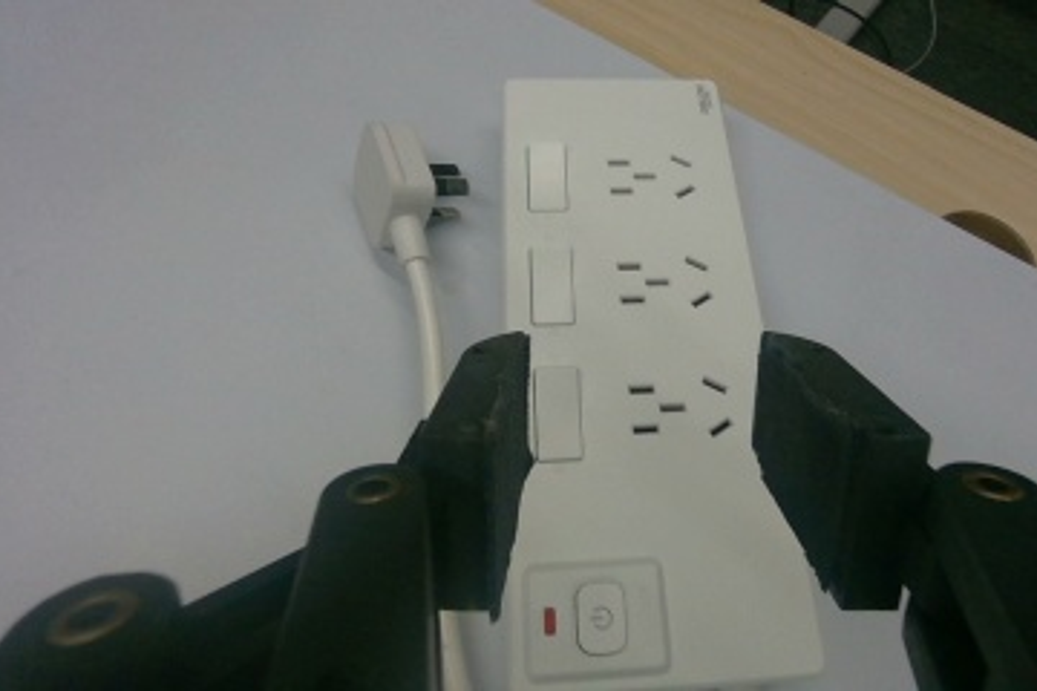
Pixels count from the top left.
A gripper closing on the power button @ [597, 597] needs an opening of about 1.2cm.
